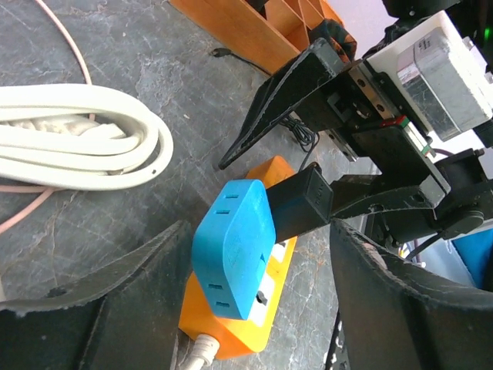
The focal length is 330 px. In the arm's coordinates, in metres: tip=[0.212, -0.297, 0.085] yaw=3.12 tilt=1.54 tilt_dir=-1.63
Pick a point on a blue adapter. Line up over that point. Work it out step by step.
Blue adapter: pixel (235, 237)
Spot straight below the gripper: (238, 238)
Gap right in the picture: about -0.002 m
Gap up in the picture: about 0.001 m
Picture right, in the arm's axes = (cos(yaw), sin(yaw)) = (cos(3.12), sin(3.12)) = (-1.000, 0.022)
Picture up, in the arm's axes = (-sin(yaw), cos(yaw)) = (-0.022, -1.000)
Move = gap right * picture right + gap up * picture up = -0.002 * (-1.000, 0.022) + 0.001 * (-0.022, -1.000) = (0.002, -0.001) m
Goal = tip + move = (0.212, -0.297) + (0.002, -0.001) = (0.214, -0.298) m
Length of the move = sqrt(0.002^2 + (-0.001)^2) = 0.002 m
Lined up before moving (within 0.02 m)? 0.002 < 0.02, so yes
